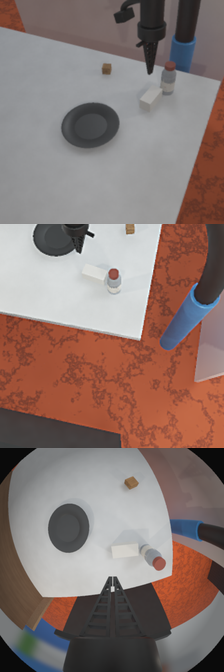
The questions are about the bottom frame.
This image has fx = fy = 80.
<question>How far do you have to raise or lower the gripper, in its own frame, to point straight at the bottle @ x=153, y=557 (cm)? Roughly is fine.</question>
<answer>Up by 2 cm.</answer>
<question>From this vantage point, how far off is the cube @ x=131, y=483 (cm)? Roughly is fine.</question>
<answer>Roughly 15 cm.</answer>
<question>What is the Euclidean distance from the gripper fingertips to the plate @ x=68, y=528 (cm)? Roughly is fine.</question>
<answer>Roughly 22 cm.</answer>
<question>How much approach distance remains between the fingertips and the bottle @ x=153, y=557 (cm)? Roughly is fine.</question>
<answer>Roughly 5 cm.</answer>
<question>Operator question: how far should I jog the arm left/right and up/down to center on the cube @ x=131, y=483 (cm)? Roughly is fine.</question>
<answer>Right by 5 cm, up by 22 cm.</answer>
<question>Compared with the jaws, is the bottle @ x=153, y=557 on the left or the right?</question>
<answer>Right.</answer>
